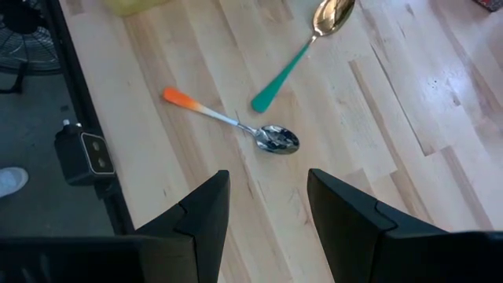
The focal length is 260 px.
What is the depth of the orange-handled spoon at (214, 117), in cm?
30.2
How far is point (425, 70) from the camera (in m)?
0.35
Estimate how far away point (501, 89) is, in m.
0.36
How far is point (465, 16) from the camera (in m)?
0.38
